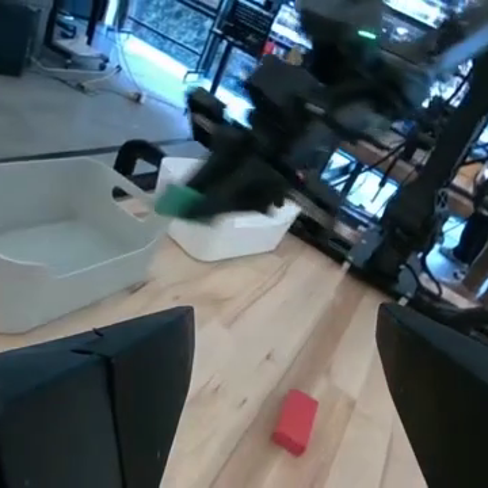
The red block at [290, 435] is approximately 31 millimetres in width.
